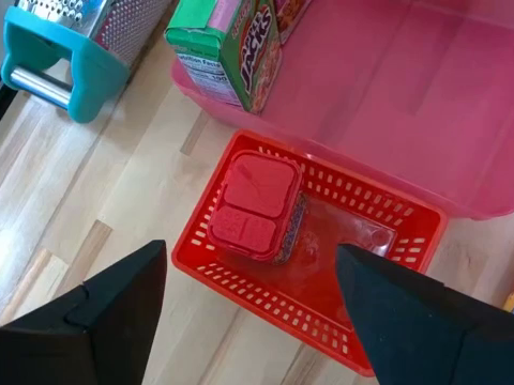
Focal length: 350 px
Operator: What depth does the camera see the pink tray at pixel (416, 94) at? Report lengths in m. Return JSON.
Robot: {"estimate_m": 0.287}
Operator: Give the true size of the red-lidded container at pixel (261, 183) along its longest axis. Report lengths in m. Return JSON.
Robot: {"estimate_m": 0.065}
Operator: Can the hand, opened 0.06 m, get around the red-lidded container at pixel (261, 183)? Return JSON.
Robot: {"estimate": true}
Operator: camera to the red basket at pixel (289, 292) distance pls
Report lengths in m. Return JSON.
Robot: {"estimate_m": 0.278}
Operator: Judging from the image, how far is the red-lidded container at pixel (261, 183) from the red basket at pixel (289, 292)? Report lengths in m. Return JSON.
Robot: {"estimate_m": 0.109}
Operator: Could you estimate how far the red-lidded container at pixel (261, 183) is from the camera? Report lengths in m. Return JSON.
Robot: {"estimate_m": 0.217}
